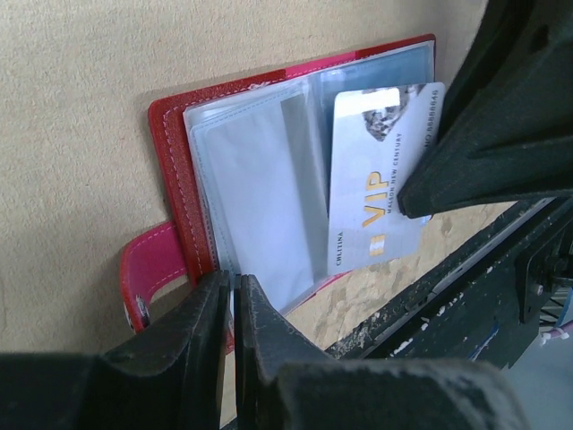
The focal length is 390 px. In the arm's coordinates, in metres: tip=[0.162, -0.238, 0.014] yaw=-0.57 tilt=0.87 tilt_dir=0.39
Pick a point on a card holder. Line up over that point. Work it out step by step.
Card holder: pixel (183, 236)
Spot straight below the gripper: (222, 277)
Error right in the image ≈ -0.018 m
Error up in the image ≈ 0.019 m
Image right, in the arm's axes = (cos(yaw), sin(yaw)) = (cos(-0.57), sin(-0.57)) = (0.842, -0.540)
Image up, in the arm's axes = (-sin(yaw), cos(yaw)) = (0.540, 0.842)
Move = error right · image right + error up · image up = -0.018 · (0.842, -0.540) + 0.019 · (0.540, 0.842) = (-0.005, 0.026) m
Target = tip + move = (0.162, -0.238) + (-0.005, 0.026) = (0.157, -0.212) m
Length of the move = √((-0.005)² + 0.026²) = 0.026 m
Lined up already (within 0.02 m)? 0.026 ≥ 0.02, so no
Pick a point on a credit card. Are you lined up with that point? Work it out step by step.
Credit card: pixel (386, 121)
Spot straight below the gripper: (222, 277)
Error right in the image ≈ 0.066 m
Error up in the image ≈ 0.062 m
Image right, in the arm's axes = (cos(yaw), sin(yaw)) = (cos(-0.57), sin(-0.57)) = (0.842, -0.540)
Image up, in the arm's axes = (-sin(yaw), cos(yaw)) = (0.540, 0.842)
Move = error right · image right + error up · image up = 0.066 · (0.842, -0.540) + 0.062 · (0.540, 0.842) = (0.089, 0.017) m
Target = tip + move = (0.162, -0.238) + (0.089, 0.017) = (0.251, -0.221) m
Length of the move = √(0.089² + 0.017²) = 0.091 m
Lined up (within 0.02 m)? 0.091 ≥ 0.02, so no
